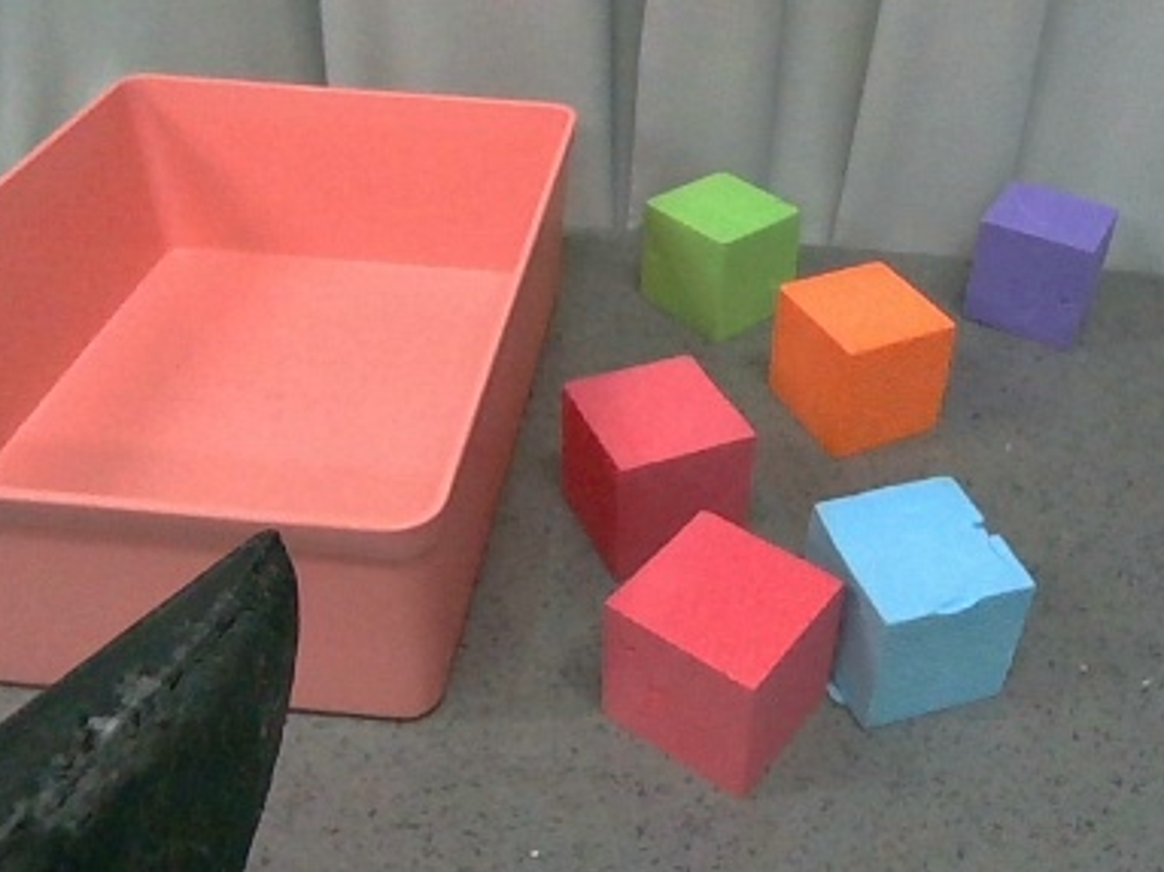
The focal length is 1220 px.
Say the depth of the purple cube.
Roughly 629 mm
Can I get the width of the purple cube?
Roughly 66 mm
